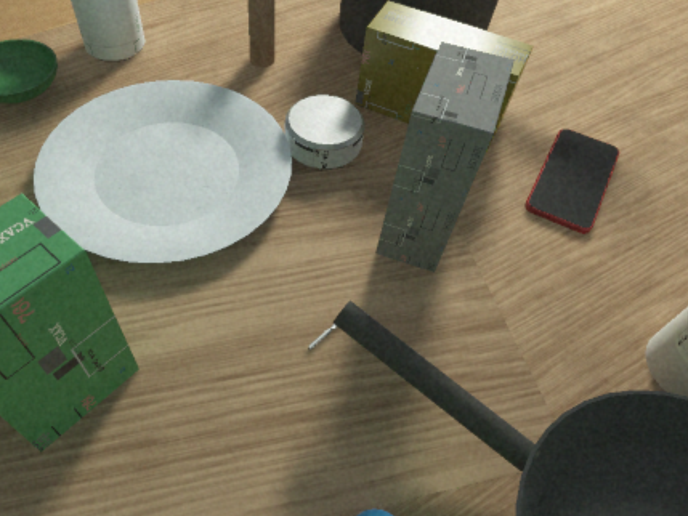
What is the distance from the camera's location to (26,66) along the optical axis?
65.7 centimetres

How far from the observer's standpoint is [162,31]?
73.2 cm

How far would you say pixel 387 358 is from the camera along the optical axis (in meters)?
0.42

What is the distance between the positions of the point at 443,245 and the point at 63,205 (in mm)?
362

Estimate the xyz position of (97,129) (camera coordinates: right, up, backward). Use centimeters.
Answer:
(-26.8, 14.0, -59.9)

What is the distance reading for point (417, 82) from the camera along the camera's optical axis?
0.62 metres

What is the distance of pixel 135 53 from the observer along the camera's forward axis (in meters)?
0.69

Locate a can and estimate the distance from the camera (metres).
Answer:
(324, 132), 0.594 metres

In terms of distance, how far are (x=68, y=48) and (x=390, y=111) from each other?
0.41 meters

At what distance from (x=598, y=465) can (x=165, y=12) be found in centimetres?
72.6

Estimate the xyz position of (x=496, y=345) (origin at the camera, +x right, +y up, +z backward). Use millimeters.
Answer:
(132, -77, -505)

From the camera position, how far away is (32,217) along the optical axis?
33.1 centimetres

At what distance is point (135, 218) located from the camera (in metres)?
0.54

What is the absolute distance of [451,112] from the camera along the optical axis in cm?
41.8

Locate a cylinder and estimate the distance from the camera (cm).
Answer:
(262,23), 65.9 cm
